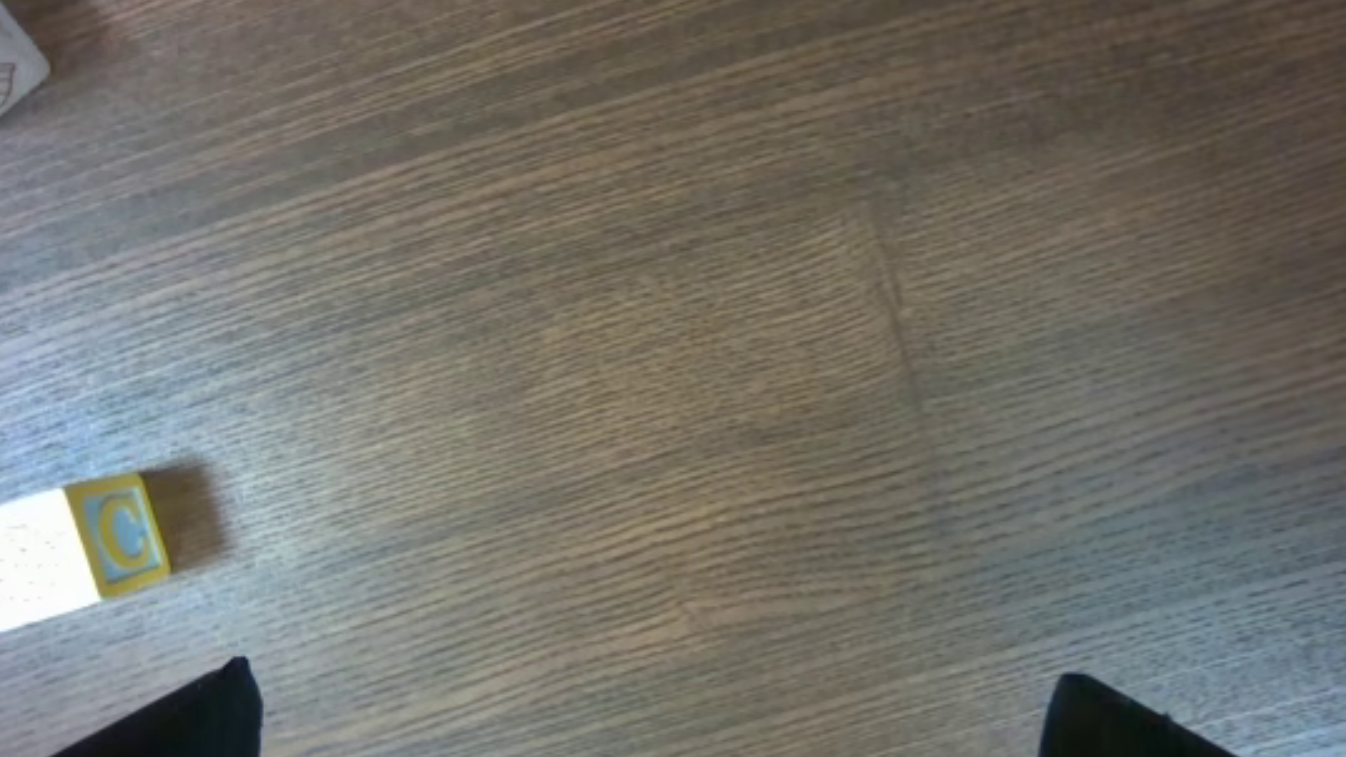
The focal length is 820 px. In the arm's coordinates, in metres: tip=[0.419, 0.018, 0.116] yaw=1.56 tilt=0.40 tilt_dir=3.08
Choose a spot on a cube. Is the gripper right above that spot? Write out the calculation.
Cube: at (61, 550)
Where the gripper would land: (643, 529)
Gap right in the image ≈ -0.141 m
Gap up in the image ≈ -0.002 m
Image right, in the arm's axes = (cos(yaw), sin(yaw)) = (cos(1.56), sin(1.56)) = (0.011, 1.000)
Image up, in the arm's axes = (-sin(yaw), cos(yaw)) = (-1.000, 0.011)
Move = gap right * image right + gap up * image up = -0.141 * (0.011, 1.000) + (-0.002) * (-1.000, 0.011) = (0.000, -0.141) m
Target = tip + move = (0.419, 0.018) + (0.000, -0.141) = (0.419, -0.123) m
Distance to move = sqrt(0.000^2 + (-0.141)^2) = 0.141 m
Lined up (within 0.02 m)? 0.141 >= 0.02, so no
